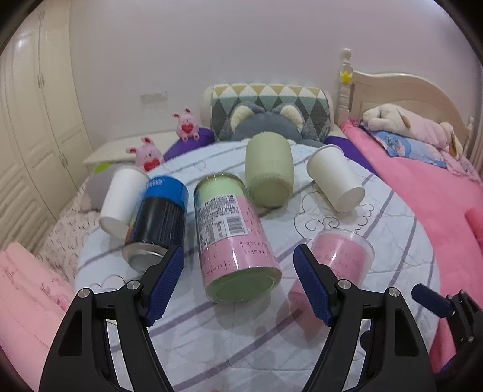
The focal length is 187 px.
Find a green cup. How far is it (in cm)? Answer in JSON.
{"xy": [269, 172], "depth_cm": 23.1}
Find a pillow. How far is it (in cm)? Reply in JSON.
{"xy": [269, 105], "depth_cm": 88.6}
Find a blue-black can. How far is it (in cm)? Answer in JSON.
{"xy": [160, 220], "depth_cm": 17.3}
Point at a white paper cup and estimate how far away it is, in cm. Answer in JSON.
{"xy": [121, 199], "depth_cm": 20.8}
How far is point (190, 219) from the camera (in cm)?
24.8
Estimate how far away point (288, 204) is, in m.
0.26
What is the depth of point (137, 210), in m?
0.18
